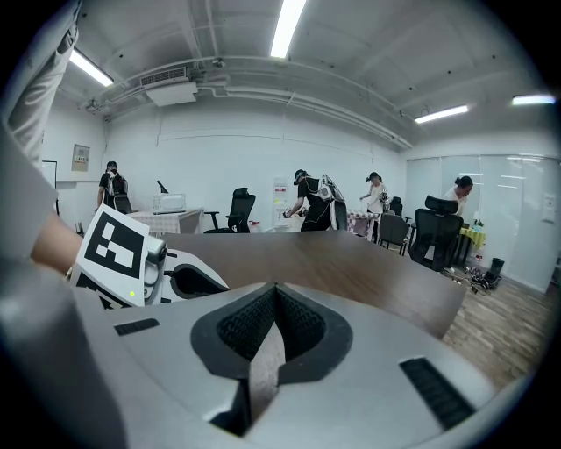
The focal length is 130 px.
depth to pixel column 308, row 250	57cm
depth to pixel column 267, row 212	257cm
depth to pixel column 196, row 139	207cm
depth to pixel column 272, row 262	46cm
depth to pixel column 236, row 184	237cm
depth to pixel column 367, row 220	220cm
